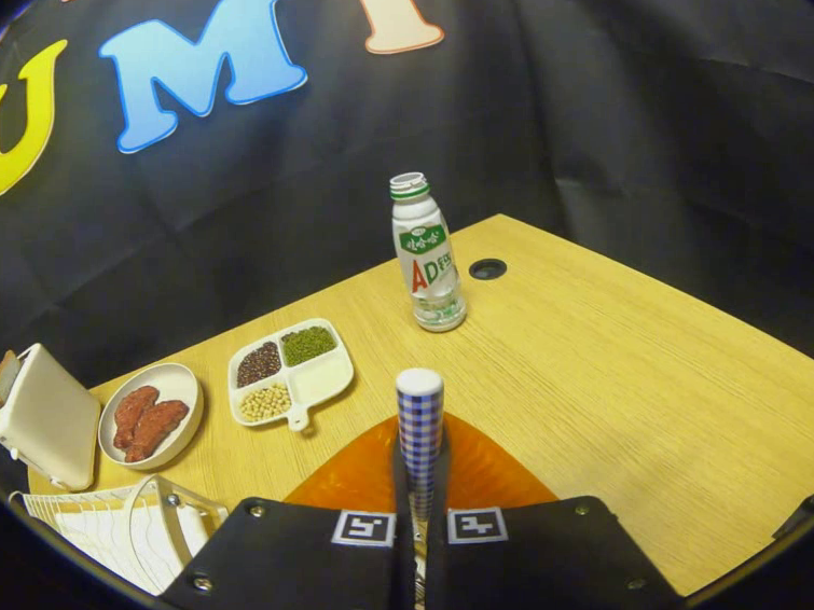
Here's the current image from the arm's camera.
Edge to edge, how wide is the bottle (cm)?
5 cm
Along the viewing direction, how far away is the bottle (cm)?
32 cm
